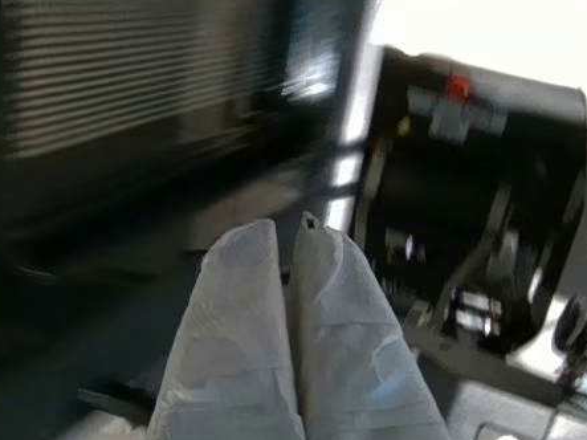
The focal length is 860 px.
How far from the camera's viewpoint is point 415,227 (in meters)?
0.926

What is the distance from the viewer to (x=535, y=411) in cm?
40.9

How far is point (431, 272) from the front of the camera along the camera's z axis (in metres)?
0.937

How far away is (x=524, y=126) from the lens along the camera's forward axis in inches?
33.98

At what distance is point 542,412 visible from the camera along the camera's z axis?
1.337 feet

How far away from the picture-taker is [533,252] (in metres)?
0.895

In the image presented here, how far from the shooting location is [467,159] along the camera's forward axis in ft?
2.916
